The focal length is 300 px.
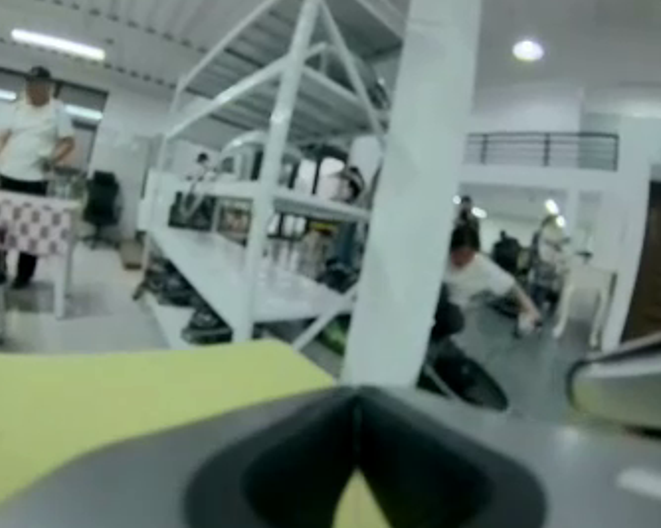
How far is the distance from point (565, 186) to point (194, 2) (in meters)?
6.907

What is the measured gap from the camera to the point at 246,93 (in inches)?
41.23

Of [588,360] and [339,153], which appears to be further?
[339,153]

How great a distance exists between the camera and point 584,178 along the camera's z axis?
4679 millimetres

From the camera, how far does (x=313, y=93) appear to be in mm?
1024

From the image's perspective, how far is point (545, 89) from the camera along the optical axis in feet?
17.260

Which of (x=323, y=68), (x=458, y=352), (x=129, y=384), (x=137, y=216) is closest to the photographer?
(x=129, y=384)

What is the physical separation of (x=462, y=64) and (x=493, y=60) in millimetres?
6431

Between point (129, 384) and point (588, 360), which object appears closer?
point (588, 360)

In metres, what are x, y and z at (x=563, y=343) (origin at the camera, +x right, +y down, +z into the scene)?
(2.152, 0.781, 2.307)

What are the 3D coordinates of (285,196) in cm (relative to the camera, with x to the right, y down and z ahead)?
(-13.7, -20.5, 89.1)

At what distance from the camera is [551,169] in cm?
519.0

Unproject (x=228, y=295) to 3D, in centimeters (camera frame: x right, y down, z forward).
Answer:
(-38.4, 12.2, 110.2)

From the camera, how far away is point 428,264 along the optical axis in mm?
1058

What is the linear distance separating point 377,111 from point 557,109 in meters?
6.939

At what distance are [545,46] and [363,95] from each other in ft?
21.089

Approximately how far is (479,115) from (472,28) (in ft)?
22.270

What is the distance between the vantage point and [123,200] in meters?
4.195

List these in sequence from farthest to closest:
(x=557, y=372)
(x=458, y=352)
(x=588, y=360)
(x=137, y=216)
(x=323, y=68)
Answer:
1. (x=137, y=216)
2. (x=557, y=372)
3. (x=458, y=352)
4. (x=323, y=68)
5. (x=588, y=360)

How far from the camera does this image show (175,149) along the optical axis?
451.8 cm

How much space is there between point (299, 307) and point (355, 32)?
48.63 inches

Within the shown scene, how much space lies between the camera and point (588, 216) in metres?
4.659

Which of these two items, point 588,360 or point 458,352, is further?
point 458,352
